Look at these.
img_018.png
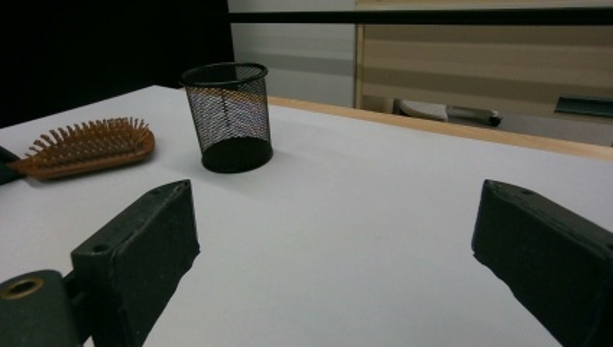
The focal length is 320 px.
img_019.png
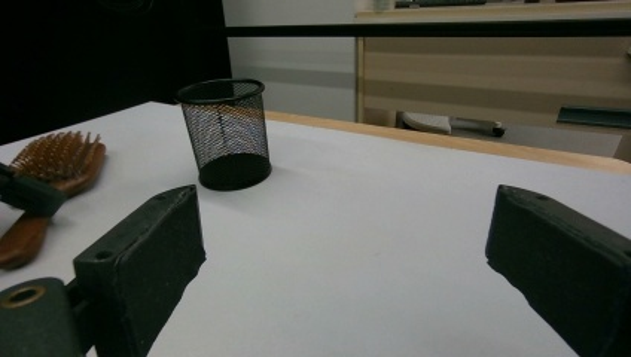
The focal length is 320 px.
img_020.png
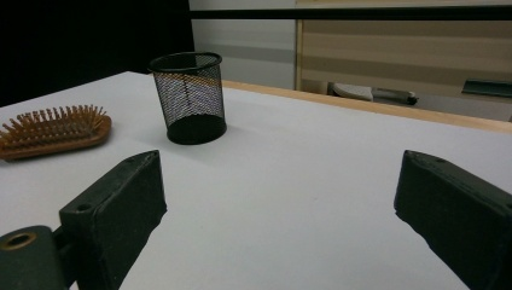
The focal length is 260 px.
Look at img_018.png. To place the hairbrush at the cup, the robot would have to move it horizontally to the right in the image.
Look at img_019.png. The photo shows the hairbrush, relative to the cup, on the left.
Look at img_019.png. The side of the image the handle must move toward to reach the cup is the right.
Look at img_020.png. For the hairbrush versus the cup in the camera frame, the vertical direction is down.
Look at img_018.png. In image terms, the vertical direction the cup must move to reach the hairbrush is down.
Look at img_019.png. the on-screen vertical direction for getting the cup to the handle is down
